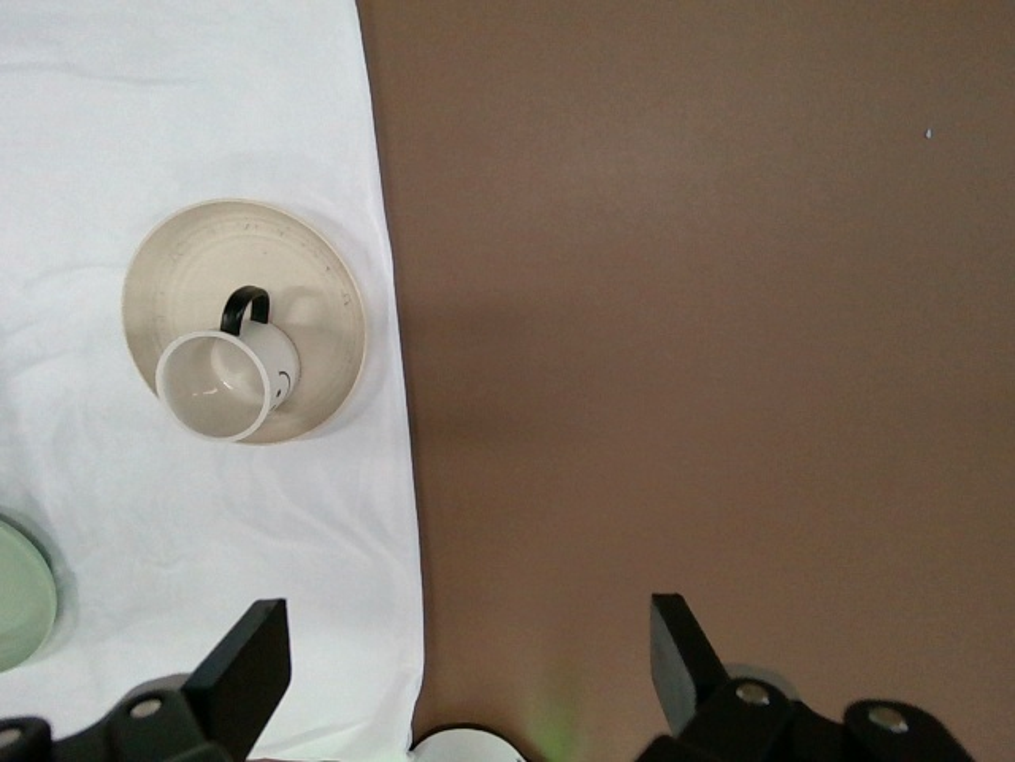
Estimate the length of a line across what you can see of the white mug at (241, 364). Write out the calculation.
Physical size ≈ 11.5 cm
Edges: (176, 416), (283, 331)
Size in pixels = √((283 − 176)² + (416 − 331)²) = 137 px
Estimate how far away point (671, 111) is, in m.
0.531
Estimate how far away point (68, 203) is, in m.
0.563
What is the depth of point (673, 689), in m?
0.128
